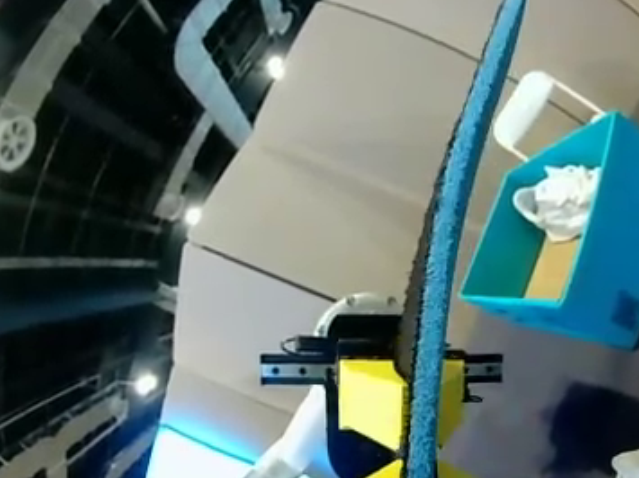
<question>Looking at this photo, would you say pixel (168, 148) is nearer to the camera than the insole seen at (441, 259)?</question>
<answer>no</answer>
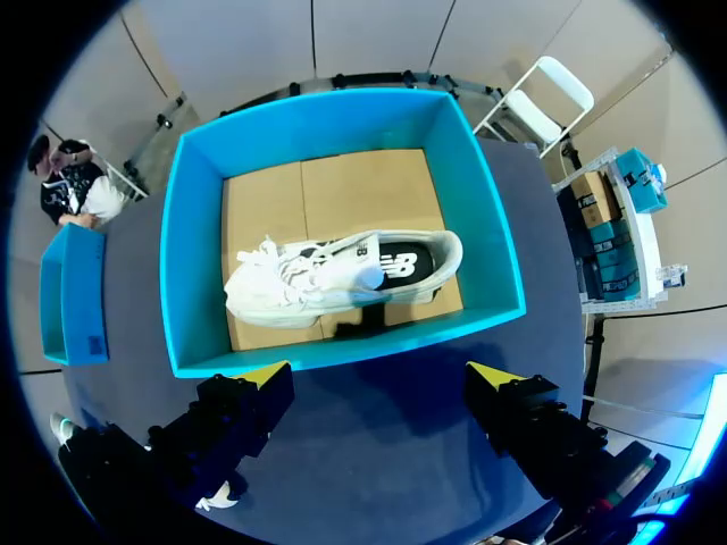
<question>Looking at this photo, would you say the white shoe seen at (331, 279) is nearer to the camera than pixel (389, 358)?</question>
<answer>yes</answer>
